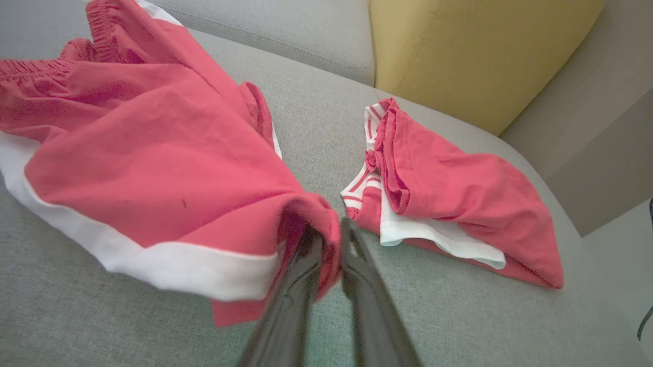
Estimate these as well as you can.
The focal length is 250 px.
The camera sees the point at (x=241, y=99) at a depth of 18.8cm.
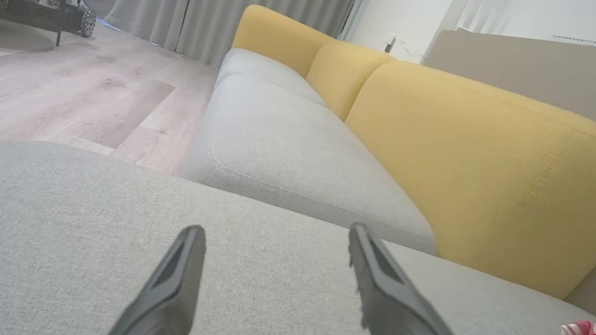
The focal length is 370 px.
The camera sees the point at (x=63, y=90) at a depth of 159.1cm.
